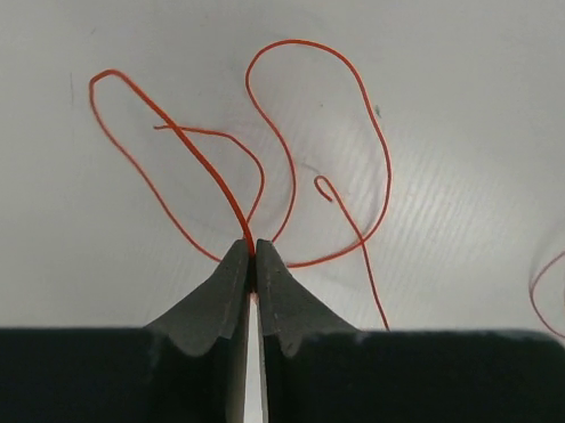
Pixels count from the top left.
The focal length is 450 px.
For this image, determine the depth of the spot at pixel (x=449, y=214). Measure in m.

~0.277 metres

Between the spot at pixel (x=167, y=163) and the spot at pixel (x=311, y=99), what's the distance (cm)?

~9.6 centimetres

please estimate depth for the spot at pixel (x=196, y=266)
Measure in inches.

~11.2 inches

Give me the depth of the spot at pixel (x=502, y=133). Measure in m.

~0.267 metres

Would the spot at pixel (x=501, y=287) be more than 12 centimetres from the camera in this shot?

yes

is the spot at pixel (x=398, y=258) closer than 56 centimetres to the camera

yes

